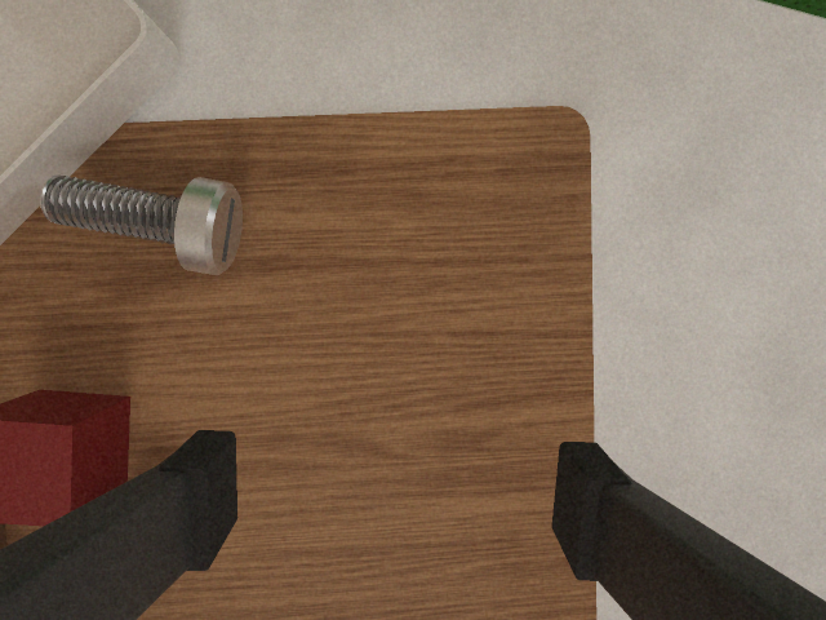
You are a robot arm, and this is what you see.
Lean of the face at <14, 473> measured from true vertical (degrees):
90°
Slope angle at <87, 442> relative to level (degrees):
90°
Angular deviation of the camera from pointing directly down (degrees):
6°
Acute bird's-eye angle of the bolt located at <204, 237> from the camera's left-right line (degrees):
10°
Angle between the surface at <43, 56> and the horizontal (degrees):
0°
